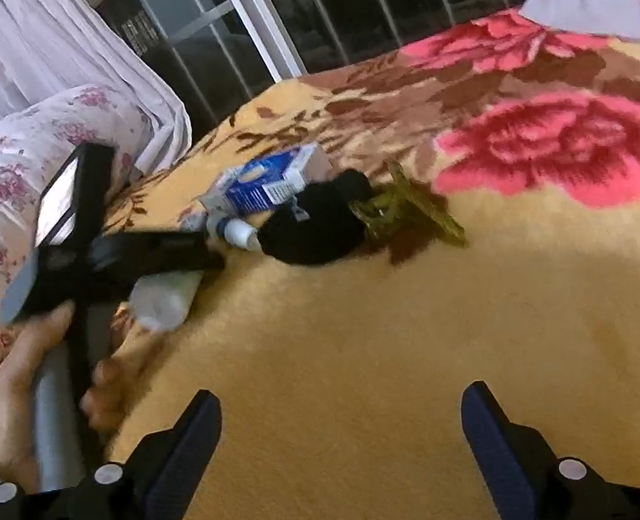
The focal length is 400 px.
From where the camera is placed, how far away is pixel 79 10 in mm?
515

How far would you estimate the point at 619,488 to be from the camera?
59 millimetres

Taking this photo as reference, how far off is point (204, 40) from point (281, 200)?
606 mm

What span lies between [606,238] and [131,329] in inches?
14.08

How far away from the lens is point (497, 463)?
0.260 feet

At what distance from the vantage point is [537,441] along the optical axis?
7.7 centimetres

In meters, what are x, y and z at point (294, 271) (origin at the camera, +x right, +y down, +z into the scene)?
(-0.018, 0.008, 0.283)

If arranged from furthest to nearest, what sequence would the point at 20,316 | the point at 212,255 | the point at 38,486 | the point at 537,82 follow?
1. the point at 537,82
2. the point at 212,255
3. the point at 20,316
4. the point at 38,486

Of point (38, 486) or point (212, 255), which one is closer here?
point (38, 486)

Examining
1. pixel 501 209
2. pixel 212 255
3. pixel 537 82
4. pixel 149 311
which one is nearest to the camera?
pixel 501 209

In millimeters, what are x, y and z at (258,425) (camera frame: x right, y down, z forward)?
(-29, 75, 167)

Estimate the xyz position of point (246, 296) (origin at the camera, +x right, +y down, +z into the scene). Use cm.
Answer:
(-5.4, 2.6, 28.4)

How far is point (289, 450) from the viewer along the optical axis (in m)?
0.147

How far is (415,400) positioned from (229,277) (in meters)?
0.207

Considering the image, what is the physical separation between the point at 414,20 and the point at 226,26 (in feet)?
1.220

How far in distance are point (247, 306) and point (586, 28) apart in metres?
0.515

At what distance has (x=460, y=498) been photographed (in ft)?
0.336

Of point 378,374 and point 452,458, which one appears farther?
point 378,374

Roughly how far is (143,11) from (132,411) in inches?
33.02

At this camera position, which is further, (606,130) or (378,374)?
(606,130)

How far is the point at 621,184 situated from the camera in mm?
199

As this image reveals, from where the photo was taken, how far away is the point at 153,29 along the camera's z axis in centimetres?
71.1

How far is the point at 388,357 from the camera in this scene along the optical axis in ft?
0.579
